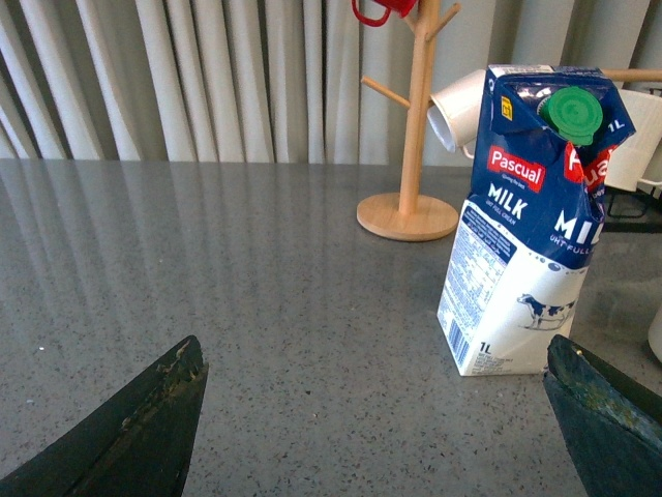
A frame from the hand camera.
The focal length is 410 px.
Q1. From the wrist camera view, how far is the wooden mug tree at pixel (414, 124) from the fingertips, in centimeters? Round it. Number only.
A1. 41

